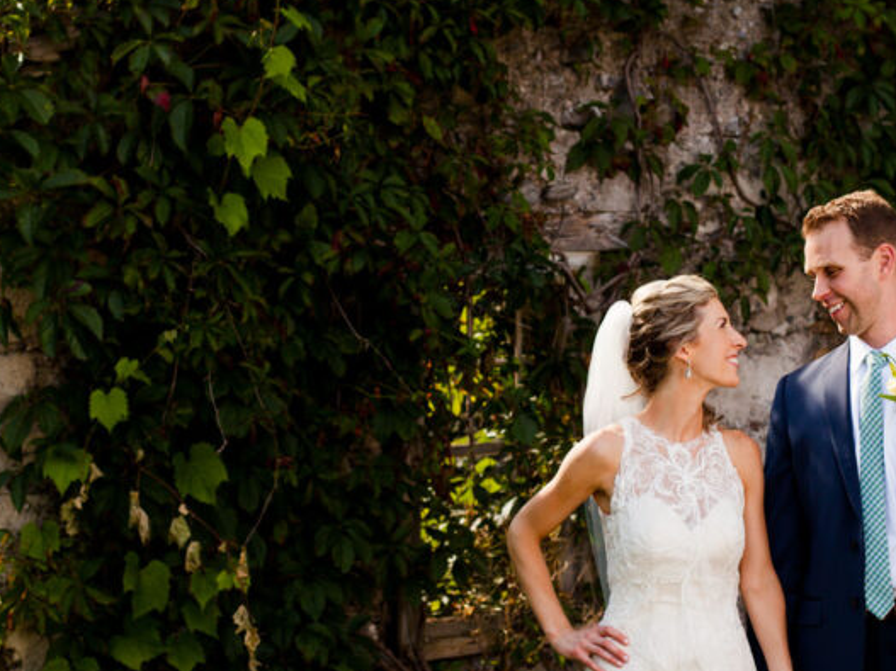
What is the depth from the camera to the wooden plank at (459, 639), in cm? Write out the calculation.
Opposite edges: (421, 640), (496, 635)
Physical size parallel to the image plane ≈ 26.1 cm
Apparent size = √((496 − 421)² + (640 − 635)²) = 75 px
Focal length ≈ 1490 px
Distance from the camera = focal length × physical size / apparent size = 1490 × 26.1 / 75 = 518.5 cm
